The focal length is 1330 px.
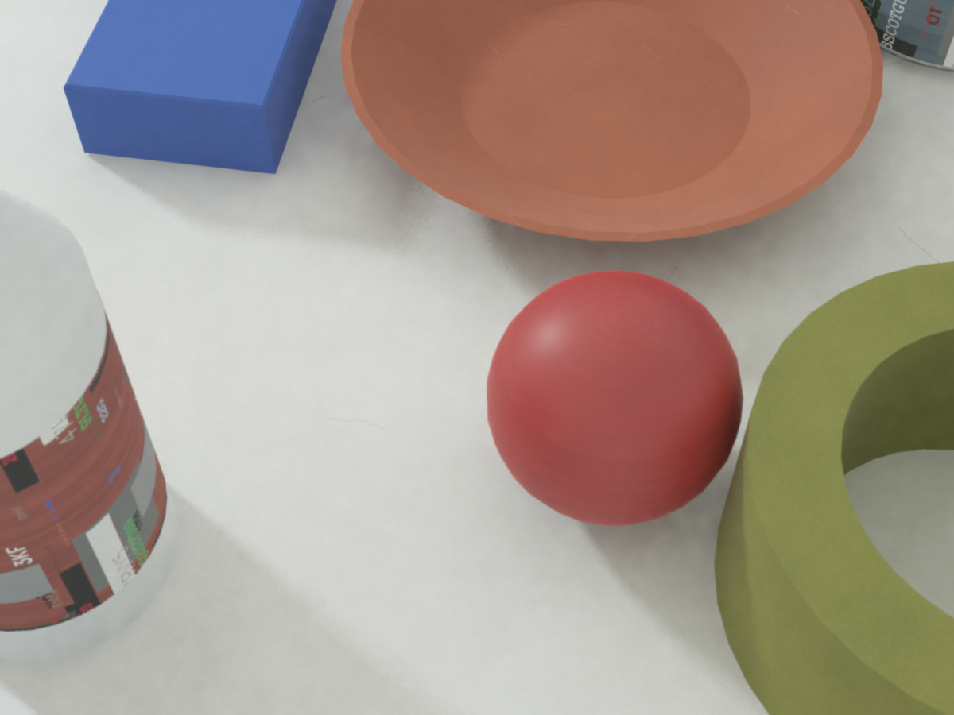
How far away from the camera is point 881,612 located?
24.3 cm

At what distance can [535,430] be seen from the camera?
276 millimetres

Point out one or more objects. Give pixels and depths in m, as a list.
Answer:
- plate (615, 106): 0.390 m

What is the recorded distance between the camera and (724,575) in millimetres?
288

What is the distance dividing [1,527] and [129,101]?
0.156 m

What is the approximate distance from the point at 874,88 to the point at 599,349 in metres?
0.146

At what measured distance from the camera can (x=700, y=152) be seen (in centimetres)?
37.8

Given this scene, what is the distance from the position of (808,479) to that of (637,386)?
0.038 m

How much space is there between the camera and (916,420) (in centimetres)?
31.1

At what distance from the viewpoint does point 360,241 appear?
1.193ft

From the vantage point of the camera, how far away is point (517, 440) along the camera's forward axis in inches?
11.06

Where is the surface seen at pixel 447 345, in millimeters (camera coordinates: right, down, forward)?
(-7, -3, 342)

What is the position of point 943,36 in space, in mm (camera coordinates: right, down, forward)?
(137, -94, 391)

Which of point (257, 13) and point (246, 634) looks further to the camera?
point (257, 13)

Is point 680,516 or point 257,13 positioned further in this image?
point 257,13

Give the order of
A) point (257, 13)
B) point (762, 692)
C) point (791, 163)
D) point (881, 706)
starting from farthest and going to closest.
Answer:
point (257, 13), point (791, 163), point (762, 692), point (881, 706)

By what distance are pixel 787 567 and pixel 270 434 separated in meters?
0.134

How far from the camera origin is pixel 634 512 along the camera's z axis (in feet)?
0.924
